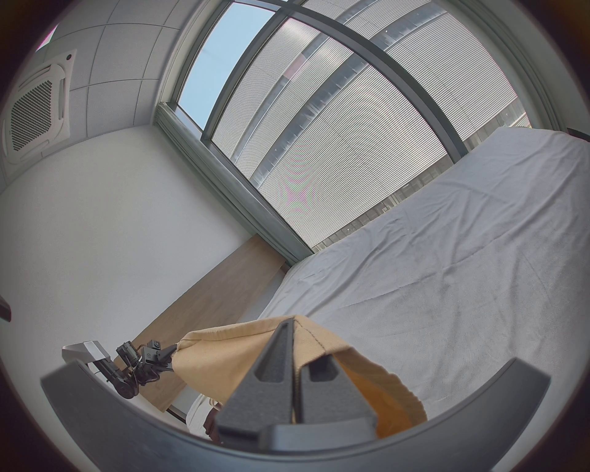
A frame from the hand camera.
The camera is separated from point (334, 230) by 1.31 meters.
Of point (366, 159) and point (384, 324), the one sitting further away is point (366, 159).
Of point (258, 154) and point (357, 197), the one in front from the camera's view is point (357, 197).
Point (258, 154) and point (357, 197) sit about 0.91 meters from each other.
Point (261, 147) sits 1.25 meters from the camera.
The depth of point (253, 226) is 1.47 meters.
